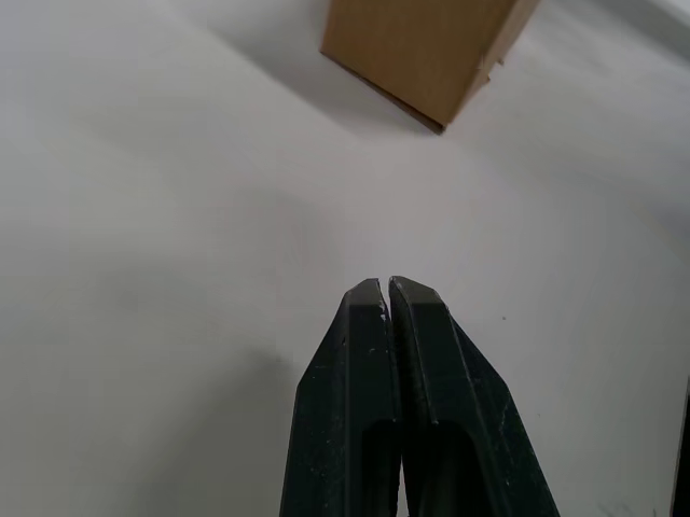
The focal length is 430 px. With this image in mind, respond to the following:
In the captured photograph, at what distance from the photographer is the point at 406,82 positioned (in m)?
0.17

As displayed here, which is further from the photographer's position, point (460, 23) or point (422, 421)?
point (460, 23)

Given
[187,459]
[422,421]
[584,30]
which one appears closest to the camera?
[422,421]

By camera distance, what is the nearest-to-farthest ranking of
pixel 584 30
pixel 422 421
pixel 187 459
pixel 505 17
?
pixel 422 421 → pixel 187 459 → pixel 505 17 → pixel 584 30

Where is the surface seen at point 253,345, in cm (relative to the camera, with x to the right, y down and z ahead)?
(-2.3, 2.2, 10.6)

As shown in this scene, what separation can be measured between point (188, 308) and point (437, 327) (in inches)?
2.61

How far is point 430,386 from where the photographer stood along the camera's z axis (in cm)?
6.2

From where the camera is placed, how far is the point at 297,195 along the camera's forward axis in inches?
5.33

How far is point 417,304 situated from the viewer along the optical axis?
7.6 cm

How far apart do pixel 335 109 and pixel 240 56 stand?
0.141ft

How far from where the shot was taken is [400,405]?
61 millimetres

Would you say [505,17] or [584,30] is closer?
[505,17]

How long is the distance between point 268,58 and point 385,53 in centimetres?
4.7

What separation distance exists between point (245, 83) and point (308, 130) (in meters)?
0.03

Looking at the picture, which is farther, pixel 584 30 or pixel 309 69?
pixel 584 30

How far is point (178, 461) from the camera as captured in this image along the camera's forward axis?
3.43 inches

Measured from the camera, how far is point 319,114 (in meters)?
0.16

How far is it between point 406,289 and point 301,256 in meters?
0.05

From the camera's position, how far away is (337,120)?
16.1 centimetres

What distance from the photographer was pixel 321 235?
129 millimetres

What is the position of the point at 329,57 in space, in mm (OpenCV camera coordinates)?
(-7, -87, 183)

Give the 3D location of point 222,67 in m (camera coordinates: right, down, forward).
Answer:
(-0.046, -0.072, 0.159)
